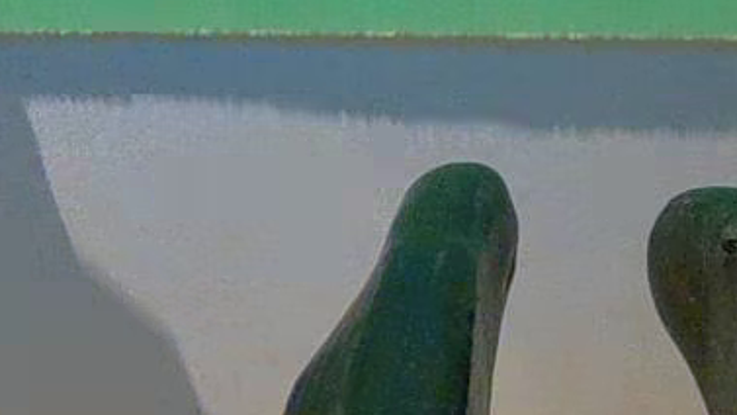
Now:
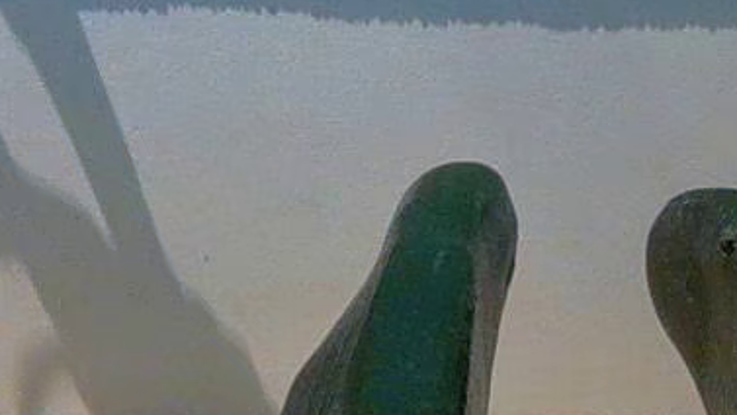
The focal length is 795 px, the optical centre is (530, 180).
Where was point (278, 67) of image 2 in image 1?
[271, 229]
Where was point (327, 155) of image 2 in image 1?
[319, 308]
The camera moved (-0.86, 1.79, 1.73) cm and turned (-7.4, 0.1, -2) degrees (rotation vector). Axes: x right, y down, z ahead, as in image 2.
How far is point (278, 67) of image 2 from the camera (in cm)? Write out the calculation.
Same point in image 1: (271, 229)
Lens distortion: small
With the camera's turn undone = (271, 229) rotated by (7.4, -0.1, 2) degrees = (269, 117)
Parallax in y = 117 - 67 = 50 px
Pixels from centre = 117 - 180 = -63 px
Depth = (focal length × move down - pixels from centre × move ahead) / parallax = (795 × 1.79 - (-63) × 1.73) / 50 = (1423.05 - (-108.99)) / 50 = 1532.04 / 50 = 30.6 cm
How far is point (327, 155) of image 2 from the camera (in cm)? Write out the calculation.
Same point in image 1: (319, 308)
Lens distortion: small
With the camera's turn undone = (319, 308) rotated by (7.4, -0.1, 2) degrees = (317, 197)
Parallax in y = 197 - 155 = 42 px
Pixels from centre = 197 - 180 = 17 px
Depth = (focal length × move down - pixels from centre × move ahead) / parallax = (795 × 1.79 - 17 × 1.73) / 42 = (1423.05 - 29.41) / 42 = 1393.64 / 42 = 33.2 cm
